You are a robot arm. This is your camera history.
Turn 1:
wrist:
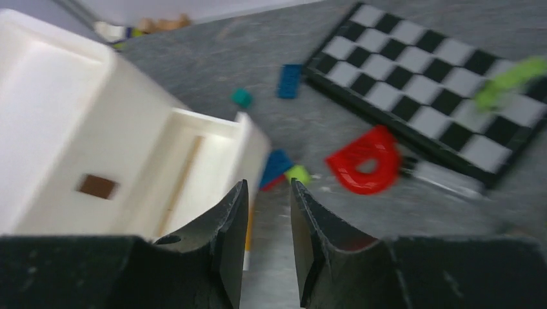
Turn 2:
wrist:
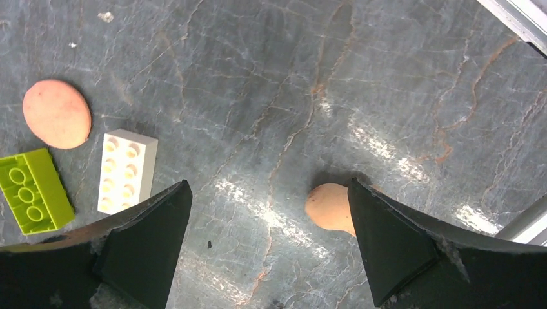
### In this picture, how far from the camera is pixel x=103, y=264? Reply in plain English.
Pixel x=103, y=264 is at a depth of 72 mm.

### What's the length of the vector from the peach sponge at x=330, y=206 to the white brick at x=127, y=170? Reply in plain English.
Straight-line distance, the peach sponge at x=330, y=206 to the white brick at x=127, y=170: 145 mm.

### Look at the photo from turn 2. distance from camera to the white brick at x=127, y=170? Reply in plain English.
The camera is separated from the white brick at x=127, y=170 by 199 mm.

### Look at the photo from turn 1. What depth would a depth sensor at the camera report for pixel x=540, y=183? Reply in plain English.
Pixel x=540, y=183 sits 338 mm from the camera.

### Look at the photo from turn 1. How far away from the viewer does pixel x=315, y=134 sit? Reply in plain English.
The photo places pixel x=315, y=134 at a depth of 452 mm.

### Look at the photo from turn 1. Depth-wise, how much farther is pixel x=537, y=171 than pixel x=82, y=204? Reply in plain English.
Behind pixel x=82, y=204, at a greater camera distance, sits pixel x=537, y=171, by 51 mm.

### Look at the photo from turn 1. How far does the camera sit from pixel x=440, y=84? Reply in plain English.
The depth of pixel x=440, y=84 is 376 mm.

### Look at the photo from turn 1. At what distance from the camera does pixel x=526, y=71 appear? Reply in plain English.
The range from the camera to pixel x=526, y=71 is 284 mm.

